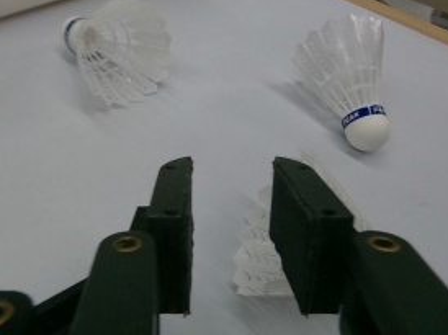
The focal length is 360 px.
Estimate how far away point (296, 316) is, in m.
0.151
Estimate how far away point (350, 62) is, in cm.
21.9
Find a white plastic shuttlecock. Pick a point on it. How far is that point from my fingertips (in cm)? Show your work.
Where the fingertips would meet: pixel (230, 185), depth ~ 11.2 cm
White plastic shuttlecock: pixel (339, 56), depth ~ 22.1 cm
Ahead = object depth - fingertip depth = 22.1 - 11.2 = 10.9 cm
Right of the fingertips ~ 7.7 cm
Down from the fingertips ~ -7.4 cm
Distance = sqrt(ahead**2 + right**2 + down**2) = sqrt(10.9**2 + 7.7**2 + (-7.4)**2) = 15.3 cm
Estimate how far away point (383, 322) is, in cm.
5.6
